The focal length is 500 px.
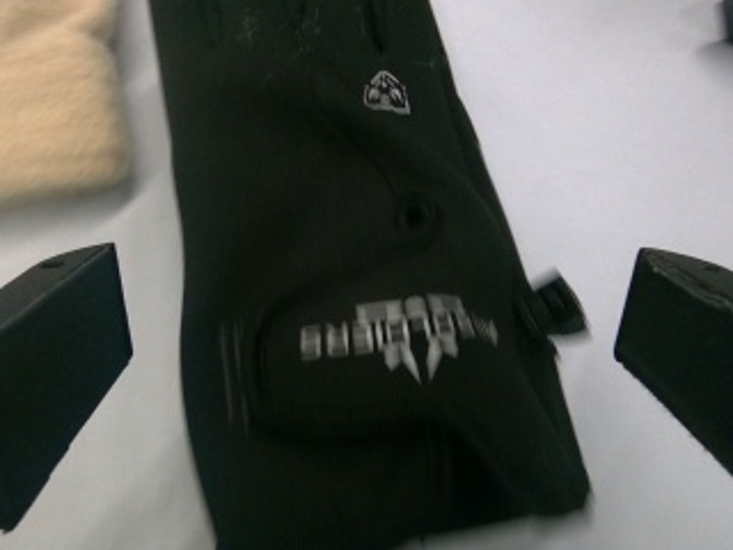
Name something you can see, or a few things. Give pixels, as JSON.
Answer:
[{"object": "black glove", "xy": [360, 264]}]

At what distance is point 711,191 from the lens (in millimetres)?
179

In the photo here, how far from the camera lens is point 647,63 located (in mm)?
198

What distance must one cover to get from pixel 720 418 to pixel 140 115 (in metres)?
0.181

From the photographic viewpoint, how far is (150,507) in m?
0.129

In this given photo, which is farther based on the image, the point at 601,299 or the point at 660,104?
the point at 660,104

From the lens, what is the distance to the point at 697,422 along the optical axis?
0.231 feet

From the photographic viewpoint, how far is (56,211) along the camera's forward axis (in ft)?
0.514

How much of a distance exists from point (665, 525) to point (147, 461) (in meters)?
0.142

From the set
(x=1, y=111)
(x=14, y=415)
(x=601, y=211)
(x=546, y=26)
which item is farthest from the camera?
(x=546, y=26)

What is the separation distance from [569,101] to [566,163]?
0.027 m

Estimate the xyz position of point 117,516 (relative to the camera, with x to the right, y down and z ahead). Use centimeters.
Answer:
(-6.6, 6.4, 12.7)

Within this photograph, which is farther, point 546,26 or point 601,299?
point 546,26

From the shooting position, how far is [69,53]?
0.495ft

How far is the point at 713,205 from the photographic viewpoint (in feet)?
0.582

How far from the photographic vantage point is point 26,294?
0.208 ft

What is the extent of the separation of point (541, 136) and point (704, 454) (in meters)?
0.113

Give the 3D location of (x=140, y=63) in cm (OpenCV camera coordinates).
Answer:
(-8.4, -7.9, 18.0)
